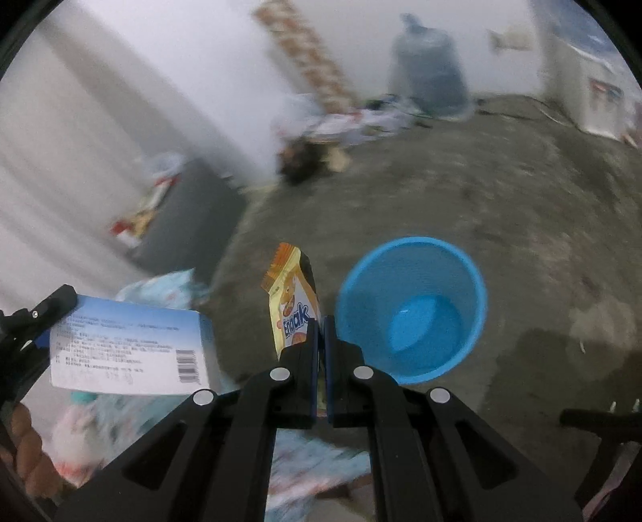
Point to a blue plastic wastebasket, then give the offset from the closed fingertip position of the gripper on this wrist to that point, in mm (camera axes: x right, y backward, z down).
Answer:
[413,309], offset (218, -405, 64)

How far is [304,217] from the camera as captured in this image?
94.3 centimetres

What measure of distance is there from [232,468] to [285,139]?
4.212 ft

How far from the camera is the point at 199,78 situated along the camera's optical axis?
76.7 cm

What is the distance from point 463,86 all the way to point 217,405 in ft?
3.715

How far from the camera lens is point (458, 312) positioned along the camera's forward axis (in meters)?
0.469

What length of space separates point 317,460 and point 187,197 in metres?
1.076

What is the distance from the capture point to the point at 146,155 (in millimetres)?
1000

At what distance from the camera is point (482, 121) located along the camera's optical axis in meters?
0.678

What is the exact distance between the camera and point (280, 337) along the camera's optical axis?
0.139 m

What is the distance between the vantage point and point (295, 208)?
100.1 centimetres

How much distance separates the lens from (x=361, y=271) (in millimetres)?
438

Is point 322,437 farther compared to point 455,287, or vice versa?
point 322,437

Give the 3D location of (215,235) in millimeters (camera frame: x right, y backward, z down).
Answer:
(-488, -1098, -142)

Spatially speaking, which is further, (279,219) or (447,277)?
(279,219)

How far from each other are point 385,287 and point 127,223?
3.737ft

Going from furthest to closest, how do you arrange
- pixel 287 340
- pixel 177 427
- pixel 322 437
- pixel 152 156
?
pixel 152 156 → pixel 322 437 → pixel 287 340 → pixel 177 427

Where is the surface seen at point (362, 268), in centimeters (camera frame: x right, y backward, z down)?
(8.0, -43.8, 0.5)
